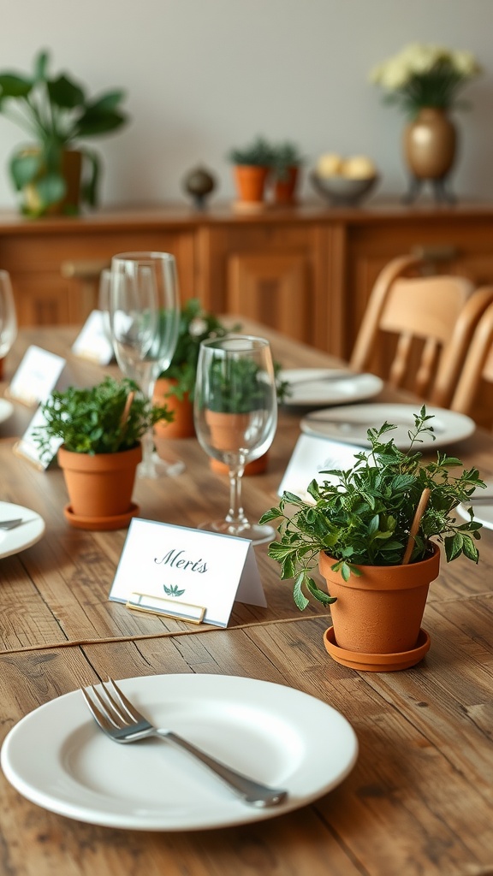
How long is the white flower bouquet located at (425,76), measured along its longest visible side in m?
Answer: 0.27 meters.
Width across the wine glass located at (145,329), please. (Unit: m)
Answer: 0.07 meters.
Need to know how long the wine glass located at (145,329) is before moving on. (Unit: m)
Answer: 0.25 meters.
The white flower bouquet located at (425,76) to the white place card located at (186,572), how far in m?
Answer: 2.72 meters.
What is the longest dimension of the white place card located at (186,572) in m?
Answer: 0.13 meters.
